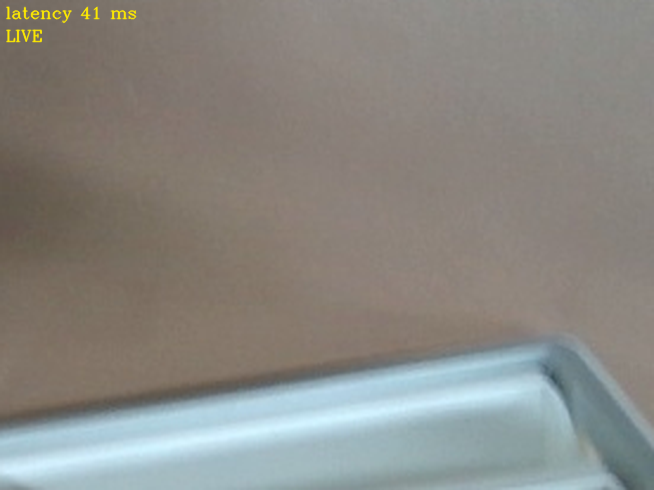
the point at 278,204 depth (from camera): 379mm.
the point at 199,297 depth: 392mm.
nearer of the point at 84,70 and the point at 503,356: The point at 84,70.
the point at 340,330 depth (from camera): 407mm.
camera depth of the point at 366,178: 379mm.
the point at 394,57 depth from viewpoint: 360mm.
